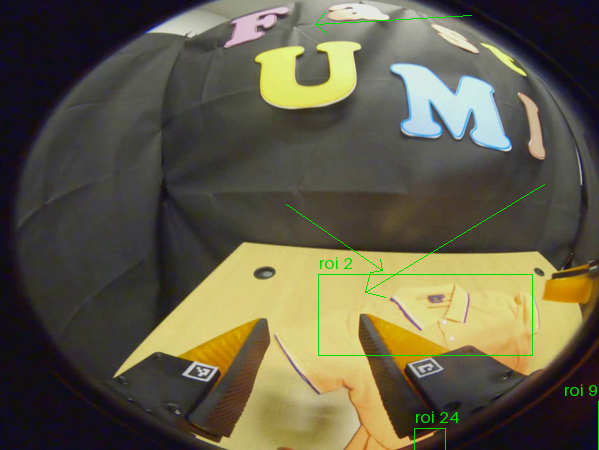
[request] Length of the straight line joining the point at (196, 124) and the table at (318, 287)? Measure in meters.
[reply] 0.768
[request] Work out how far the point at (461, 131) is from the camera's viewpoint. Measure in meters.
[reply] 0.368
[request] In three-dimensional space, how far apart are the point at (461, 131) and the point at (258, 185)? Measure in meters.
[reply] 0.657
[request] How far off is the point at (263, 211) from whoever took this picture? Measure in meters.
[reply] 0.627
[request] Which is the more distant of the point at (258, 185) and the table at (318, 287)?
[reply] point at (258, 185)
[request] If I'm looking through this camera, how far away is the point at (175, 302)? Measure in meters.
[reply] 0.790
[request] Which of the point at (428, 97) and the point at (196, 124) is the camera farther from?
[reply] point at (196, 124)
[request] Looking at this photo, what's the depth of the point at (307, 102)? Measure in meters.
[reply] 0.492
